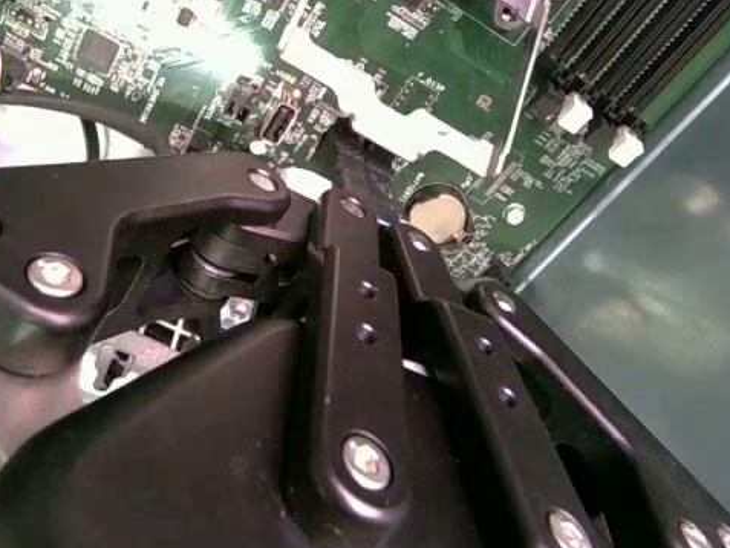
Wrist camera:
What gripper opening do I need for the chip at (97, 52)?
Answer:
1.1 cm
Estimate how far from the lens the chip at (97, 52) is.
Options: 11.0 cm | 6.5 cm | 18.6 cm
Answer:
18.6 cm
